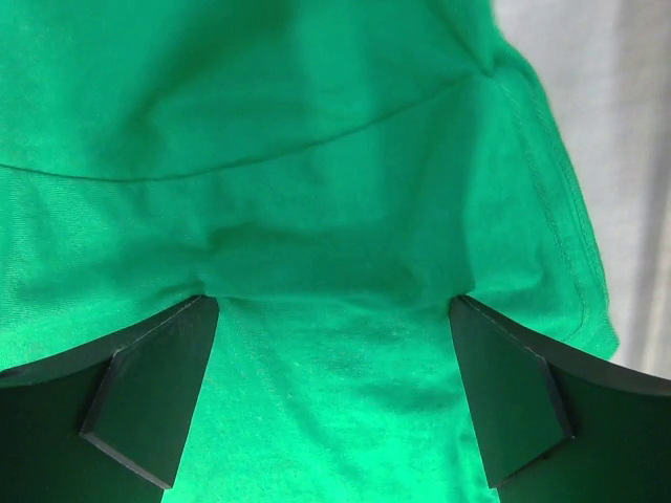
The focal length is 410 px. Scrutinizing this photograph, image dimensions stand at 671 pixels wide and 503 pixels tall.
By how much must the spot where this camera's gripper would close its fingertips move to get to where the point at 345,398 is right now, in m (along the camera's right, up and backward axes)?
(0.006, -0.039, -0.009)

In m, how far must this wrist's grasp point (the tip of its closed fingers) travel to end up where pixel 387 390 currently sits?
0.042

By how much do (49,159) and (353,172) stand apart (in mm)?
91

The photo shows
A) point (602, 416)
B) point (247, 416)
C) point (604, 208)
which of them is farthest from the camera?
point (247, 416)

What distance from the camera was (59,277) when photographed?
0.430 feet

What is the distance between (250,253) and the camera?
0.132m

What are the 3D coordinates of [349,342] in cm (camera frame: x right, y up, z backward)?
(0.5, -3.3, -14.8)

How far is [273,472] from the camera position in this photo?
17.5 cm

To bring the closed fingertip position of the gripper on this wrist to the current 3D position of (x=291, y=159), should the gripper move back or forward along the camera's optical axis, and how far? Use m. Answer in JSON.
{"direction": "back", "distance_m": 0.026}

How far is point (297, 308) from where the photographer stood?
0.143 meters

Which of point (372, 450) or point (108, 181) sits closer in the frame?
point (108, 181)

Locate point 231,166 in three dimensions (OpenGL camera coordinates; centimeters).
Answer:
(-3.2, 2.6, -12.4)

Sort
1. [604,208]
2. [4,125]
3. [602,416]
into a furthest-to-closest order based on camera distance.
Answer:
[604,208] > [4,125] > [602,416]

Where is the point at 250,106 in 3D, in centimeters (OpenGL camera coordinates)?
(-2.5, 4.2, -11.8)

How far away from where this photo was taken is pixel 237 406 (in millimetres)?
160

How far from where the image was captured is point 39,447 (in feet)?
0.209

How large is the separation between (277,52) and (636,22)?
99 mm

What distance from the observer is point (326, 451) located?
171mm

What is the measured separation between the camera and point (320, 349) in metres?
0.150

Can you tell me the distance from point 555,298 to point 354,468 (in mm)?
109

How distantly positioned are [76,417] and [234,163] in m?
0.078

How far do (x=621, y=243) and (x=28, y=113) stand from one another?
0.194 meters

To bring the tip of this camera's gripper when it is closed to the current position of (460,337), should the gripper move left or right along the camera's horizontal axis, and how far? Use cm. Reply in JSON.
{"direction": "right", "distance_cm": 4.4}

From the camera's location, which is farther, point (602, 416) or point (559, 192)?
point (559, 192)

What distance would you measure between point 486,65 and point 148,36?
9.3 centimetres

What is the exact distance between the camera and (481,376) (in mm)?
116

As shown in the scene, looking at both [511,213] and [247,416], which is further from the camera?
[247,416]
